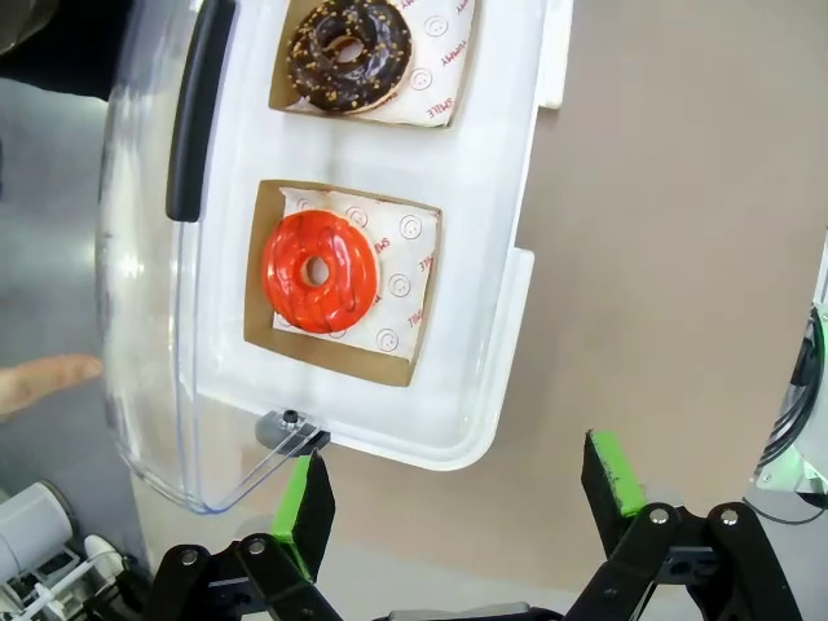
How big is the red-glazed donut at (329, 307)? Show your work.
Actual size ≈ 8.8 cm
Opposite edges: (320, 211), (320, 333)
Size in the image = 333 - 211 = 122 px
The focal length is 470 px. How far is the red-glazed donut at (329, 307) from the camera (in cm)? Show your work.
Depth = focal length · actual size / size in the image = 470 · 8.8 / 122 = 33.9 cm
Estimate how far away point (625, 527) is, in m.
0.097
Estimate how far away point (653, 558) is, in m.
0.077
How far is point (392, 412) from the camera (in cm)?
36.6
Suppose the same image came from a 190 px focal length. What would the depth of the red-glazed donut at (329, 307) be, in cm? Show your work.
Depth = focal length · actual size / size in the image = 190 · 8.8 / 122 = 13.7 cm
